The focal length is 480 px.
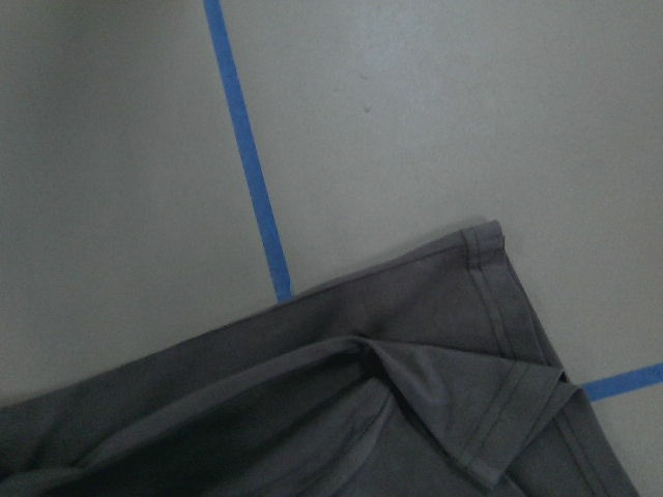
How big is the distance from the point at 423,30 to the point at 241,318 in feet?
0.664

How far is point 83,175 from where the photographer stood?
0.276m

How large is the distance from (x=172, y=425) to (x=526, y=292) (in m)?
0.201

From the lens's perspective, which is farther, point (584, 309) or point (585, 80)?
point (585, 80)

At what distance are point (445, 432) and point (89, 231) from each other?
0.223 metres

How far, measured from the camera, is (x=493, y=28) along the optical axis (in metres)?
0.291

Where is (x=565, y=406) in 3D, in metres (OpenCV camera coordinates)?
(0.120, 0.082, 0.247)

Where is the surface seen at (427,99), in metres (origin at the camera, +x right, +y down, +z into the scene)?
(0.056, -0.087, 0.283)

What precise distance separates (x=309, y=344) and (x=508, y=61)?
204mm

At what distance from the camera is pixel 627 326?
256mm

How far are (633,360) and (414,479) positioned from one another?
0.131 metres

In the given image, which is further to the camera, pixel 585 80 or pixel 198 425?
pixel 585 80

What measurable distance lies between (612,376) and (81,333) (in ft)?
0.934

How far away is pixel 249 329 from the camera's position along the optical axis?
0.849 feet

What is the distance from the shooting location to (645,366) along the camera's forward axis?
0.253m

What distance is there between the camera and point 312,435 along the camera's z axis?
0.248 metres

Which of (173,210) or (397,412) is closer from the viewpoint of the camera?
(397,412)

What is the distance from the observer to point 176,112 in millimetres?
283

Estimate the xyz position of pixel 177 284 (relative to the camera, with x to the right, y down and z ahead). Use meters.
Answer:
(-0.085, 0.021, 0.264)

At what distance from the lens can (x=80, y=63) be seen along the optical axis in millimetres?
289

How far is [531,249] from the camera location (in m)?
0.265
